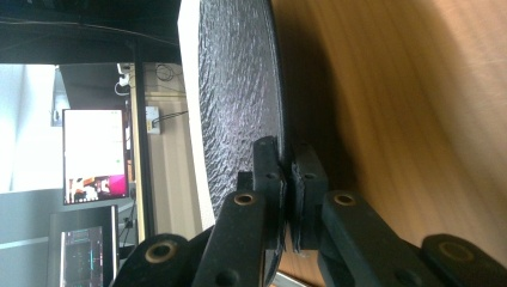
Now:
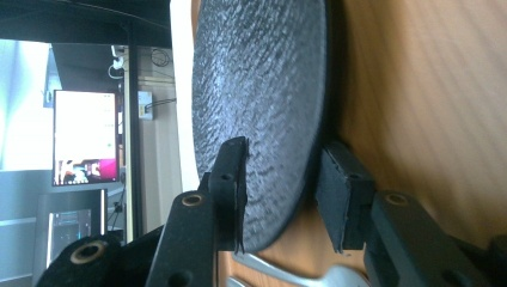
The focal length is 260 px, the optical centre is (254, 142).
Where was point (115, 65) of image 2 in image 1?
[121, 82]
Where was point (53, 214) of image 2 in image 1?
[65, 233]
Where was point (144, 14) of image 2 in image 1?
[148, 32]
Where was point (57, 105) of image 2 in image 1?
[67, 124]
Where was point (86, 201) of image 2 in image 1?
[97, 218]
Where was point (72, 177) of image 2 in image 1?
[82, 195]
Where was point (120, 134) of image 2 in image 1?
[128, 150]
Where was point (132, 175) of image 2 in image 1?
[142, 189]
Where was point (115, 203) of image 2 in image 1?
[125, 219]
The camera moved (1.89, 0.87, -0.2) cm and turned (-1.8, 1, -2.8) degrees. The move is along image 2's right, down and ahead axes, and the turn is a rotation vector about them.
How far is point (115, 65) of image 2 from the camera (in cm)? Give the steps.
In image 1: (121, 82)
Lens distortion: small
Corrected for the turn = (121, 82) rotated by (1.8, -1, 2.8) degrees = (117, 66)
Parallax in x = 117 - 115 = 2 px, too small to triangulate
Depth by eye ~ 168.4 cm
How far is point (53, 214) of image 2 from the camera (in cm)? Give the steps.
In image 1: (65, 233)
Lens distortion: small
Corrected for the turn = (65, 233) rotated by (1.8, -1, 2.8) degrees = (56, 216)
Parallax in x = 56 - 53 = 3 px, too small to triangulate
Depth by eye ~ 152.0 cm
